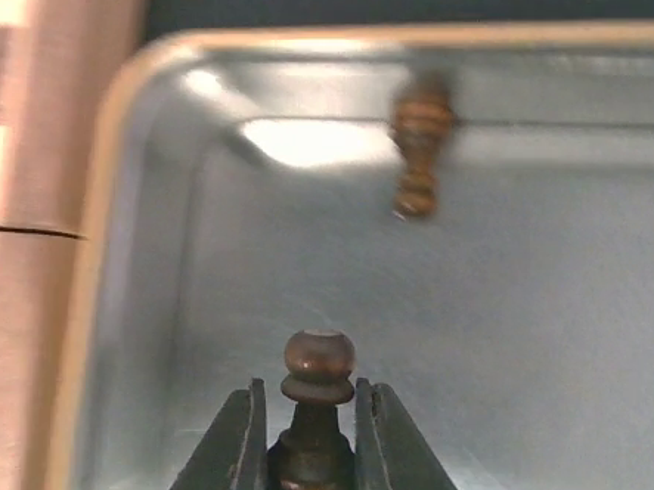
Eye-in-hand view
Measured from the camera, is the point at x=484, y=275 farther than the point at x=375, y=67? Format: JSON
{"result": true}

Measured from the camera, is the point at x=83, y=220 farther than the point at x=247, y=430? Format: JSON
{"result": true}

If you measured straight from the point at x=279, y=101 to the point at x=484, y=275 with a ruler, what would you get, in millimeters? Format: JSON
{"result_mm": 68}

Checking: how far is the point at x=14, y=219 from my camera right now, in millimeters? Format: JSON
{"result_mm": 145}

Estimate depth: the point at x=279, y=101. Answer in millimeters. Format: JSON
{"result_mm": 145}

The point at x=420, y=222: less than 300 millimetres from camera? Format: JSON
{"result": true}

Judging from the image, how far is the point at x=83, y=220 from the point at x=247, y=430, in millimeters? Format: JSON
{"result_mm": 99}

